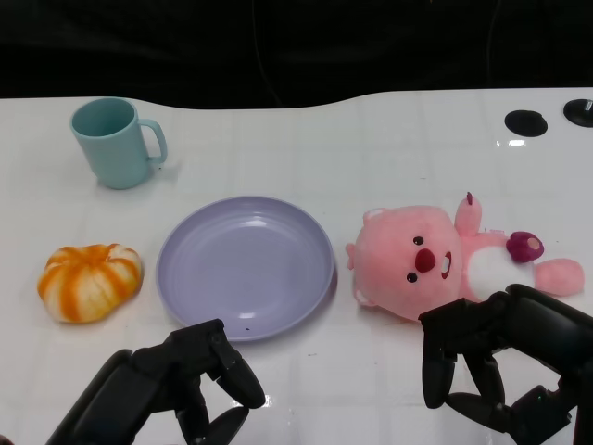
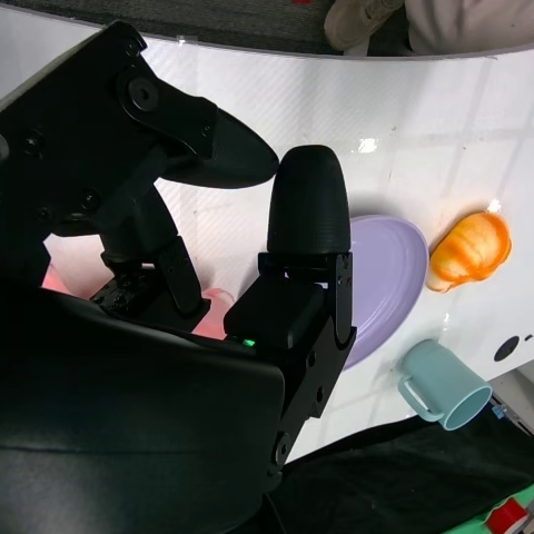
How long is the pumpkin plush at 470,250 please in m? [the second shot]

0.108 meters

